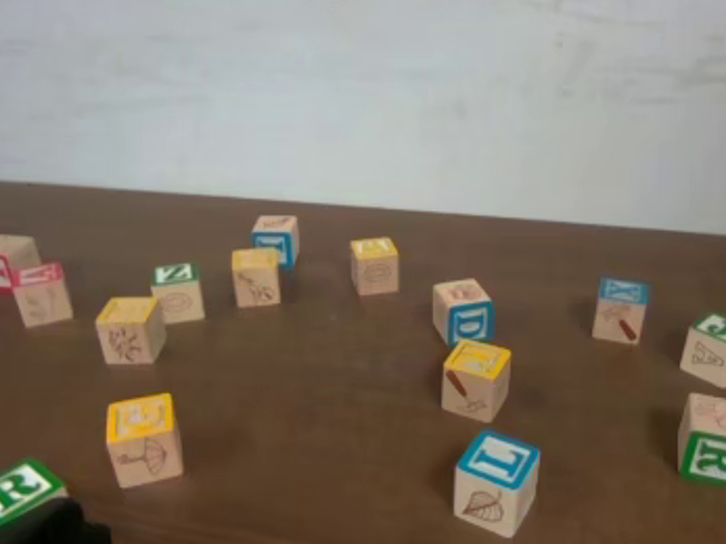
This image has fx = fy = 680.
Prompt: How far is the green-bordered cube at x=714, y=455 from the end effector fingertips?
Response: From the end effector fingertips to the green-bordered cube at x=714, y=455 it is 11.2 in.

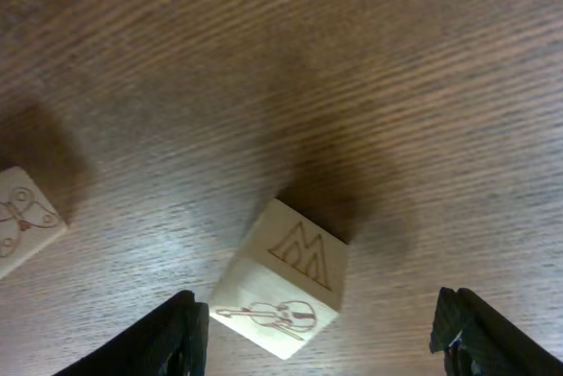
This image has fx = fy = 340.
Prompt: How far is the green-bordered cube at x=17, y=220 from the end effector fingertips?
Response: From the end effector fingertips to the green-bordered cube at x=17, y=220 it is 4.3 in.

